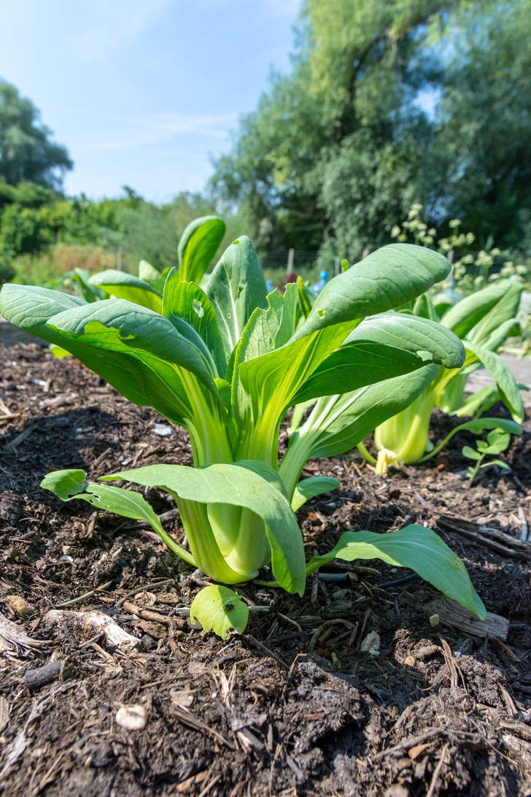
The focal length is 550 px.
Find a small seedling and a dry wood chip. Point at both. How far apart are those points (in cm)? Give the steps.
Small seedling: pixel (485, 450), depth ~ 48.1 cm
Dry wood chip: pixel (95, 625), depth ~ 28.9 cm
Gap across the image ~ 29.1 cm
Depth gap = 48.1 - 28.9 = 19.2 cm
Total distance = sqrt(gap across the image**2 + depth gap**2) = sqrt(29.1**2 + 19.2**2) = 34.9 cm
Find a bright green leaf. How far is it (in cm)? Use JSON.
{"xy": [411, 556], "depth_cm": 28.2}
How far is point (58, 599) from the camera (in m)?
0.308
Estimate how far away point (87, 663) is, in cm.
26.8
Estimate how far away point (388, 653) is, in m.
0.288
